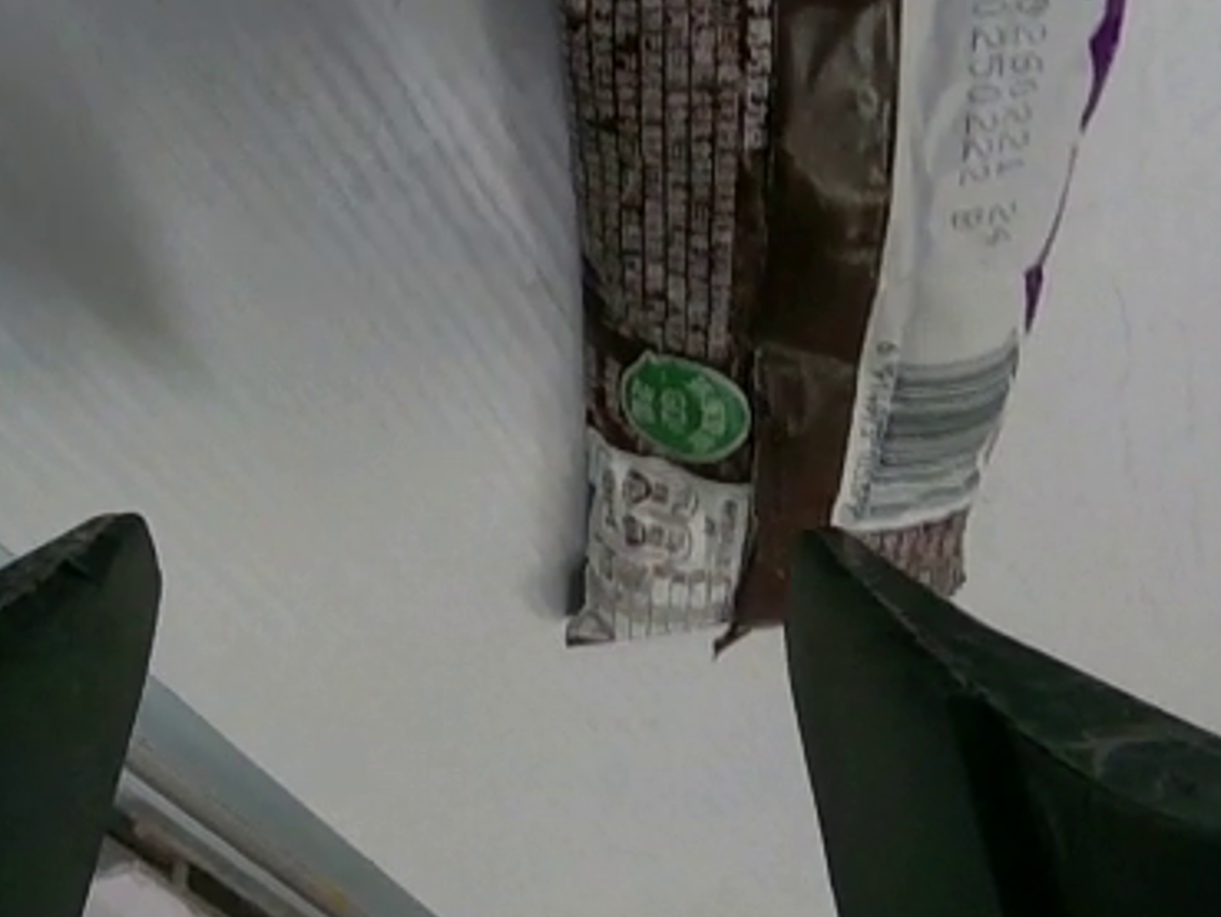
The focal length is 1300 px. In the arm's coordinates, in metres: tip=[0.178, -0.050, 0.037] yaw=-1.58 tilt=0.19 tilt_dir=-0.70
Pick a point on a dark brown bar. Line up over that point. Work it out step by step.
Dark brown bar: at (825, 206)
Spot straight below the gripper: (435, 374)
Gap right in the picture ≈ 0.039 m
Gap up in the picture ≈ 0.038 m
Picture right, in the arm's axes = (cos(yaw), sin(yaw)) = (cos(-1.58), sin(-1.58)) = (-0.009, -1.000)
Picture up, in the arm's axes = (-sin(yaw), cos(yaw)) = (1.000, -0.009)
Move = gap right × picture right + gap up × picture up = 0.039 × (-0.009, -1.000) + 0.038 × (1.000, -0.009) = (0.038, -0.039) m
New position = tip + move = (0.178, -0.050) + (0.038, -0.039) = (0.216, -0.089) m
Length of the move = √(0.038² + (-0.039)²) = 0.054 m
Lined up to begin with (within 0.02 m)? 0.054 ≥ 0.02, so no
